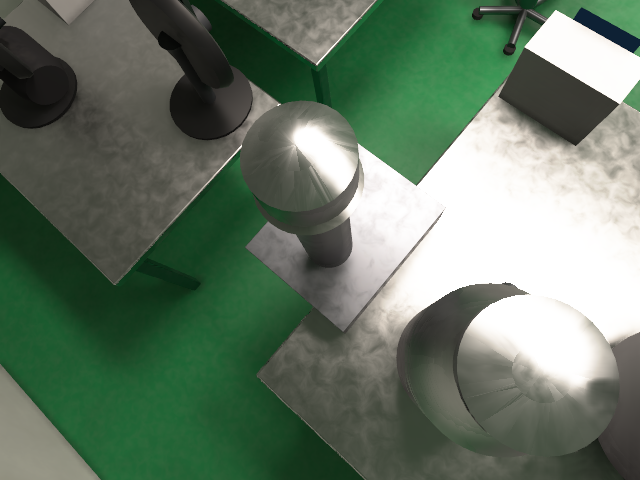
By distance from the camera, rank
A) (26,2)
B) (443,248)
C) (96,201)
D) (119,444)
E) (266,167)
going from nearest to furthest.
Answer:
(266,167), (443,248), (96,201), (26,2), (119,444)

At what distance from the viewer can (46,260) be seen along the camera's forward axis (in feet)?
8.858

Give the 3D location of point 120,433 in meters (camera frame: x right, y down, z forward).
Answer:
(-1.095, 1.062, 2.410)

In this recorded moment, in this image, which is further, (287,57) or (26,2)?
(287,57)

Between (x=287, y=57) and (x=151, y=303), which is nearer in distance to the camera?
(x=151, y=303)

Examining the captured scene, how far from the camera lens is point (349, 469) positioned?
2.256 meters

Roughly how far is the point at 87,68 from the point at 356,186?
5.623ft

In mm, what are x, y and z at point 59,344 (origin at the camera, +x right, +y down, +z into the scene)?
(-1522, 610, 2565)

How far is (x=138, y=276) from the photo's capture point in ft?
8.586

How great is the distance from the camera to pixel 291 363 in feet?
5.192

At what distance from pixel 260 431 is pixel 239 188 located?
4.567 feet

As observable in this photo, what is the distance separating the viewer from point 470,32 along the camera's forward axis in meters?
2.789

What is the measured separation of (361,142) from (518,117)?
1101mm

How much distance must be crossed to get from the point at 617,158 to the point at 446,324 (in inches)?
45.34

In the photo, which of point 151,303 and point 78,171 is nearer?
point 78,171

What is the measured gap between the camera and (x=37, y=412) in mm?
2449

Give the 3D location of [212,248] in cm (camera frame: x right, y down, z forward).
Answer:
(-64.0, 5.1, 261.3)

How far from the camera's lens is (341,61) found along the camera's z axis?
2.831 m

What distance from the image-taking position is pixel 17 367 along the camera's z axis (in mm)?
2556

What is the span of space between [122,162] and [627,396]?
1946 mm

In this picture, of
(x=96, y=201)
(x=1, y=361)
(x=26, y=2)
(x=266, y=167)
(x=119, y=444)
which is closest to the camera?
(x=266, y=167)

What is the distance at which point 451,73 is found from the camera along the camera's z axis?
2.734 m

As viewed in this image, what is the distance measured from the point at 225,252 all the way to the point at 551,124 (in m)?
1.789
